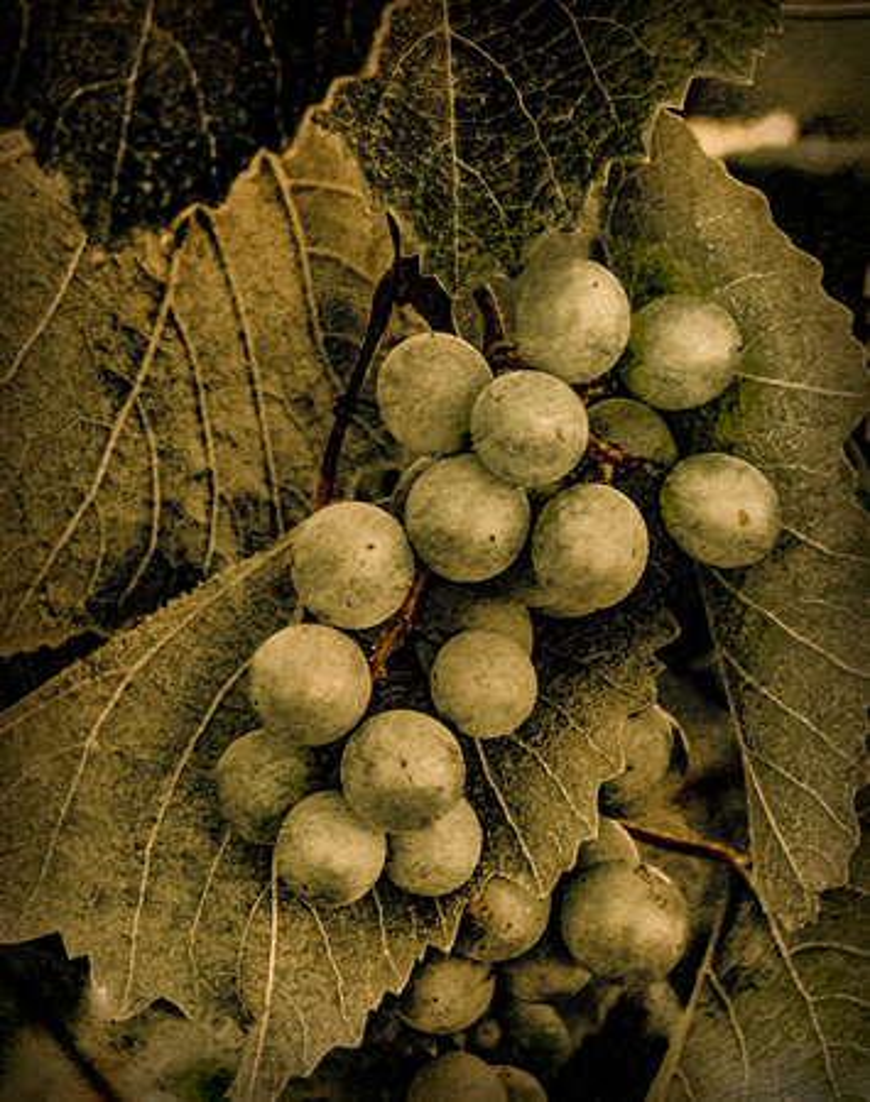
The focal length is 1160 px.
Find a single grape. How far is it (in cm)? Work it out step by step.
Position in the image: (589, 547)
Opposite edges: (574, 615), (601, 486)
Size in pixels = √((601 - 574)² + (615 - 486)²) = 132 px
Real size ≈ 1.7 cm
Distance from the camera = focal length · real size / size in pixels = 1160 · 1.7 / 132 = 14.9 cm
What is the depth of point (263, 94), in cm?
14.1
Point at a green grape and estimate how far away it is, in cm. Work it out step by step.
Position in the image: (403, 770)
Opposite edges: (341, 772), (464, 767)
Size in pixels = √((464 - 341)² + (772 - 767)²) = 123 px
Real size ≈ 1.6 cm
Distance from the camera = focal length · real size / size in pixels = 1160 · 1.6 / 123 = 15.1 cm
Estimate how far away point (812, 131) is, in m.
0.182
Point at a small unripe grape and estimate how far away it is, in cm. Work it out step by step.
Position in the image: (466, 520)
Opposite edges: (422, 473), (508, 564)
Size in pixels = √((508 - 422)² + (564 - 473)²) = 125 px
Real size ≈ 1.6 cm
Distance from the camera = focal length · real size / size in pixels = 1160 · 1.6 / 125 = 14.8 cm
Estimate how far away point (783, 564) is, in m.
0.169
